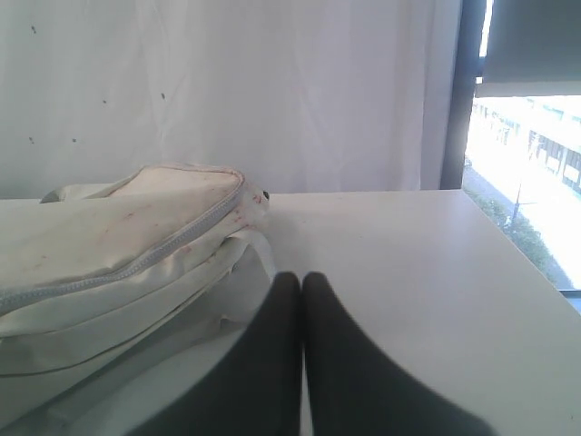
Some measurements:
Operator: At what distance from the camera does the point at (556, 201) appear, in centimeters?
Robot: About 109.0 centimeters
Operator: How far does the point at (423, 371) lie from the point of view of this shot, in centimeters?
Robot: About 38.5 centimeters
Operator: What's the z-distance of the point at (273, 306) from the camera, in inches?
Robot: About 3.8 inches
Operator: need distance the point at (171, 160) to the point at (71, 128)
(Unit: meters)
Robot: About 0.181 meters
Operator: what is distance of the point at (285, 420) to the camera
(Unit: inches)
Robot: About 2.4 inches
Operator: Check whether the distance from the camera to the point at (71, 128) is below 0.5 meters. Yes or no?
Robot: No
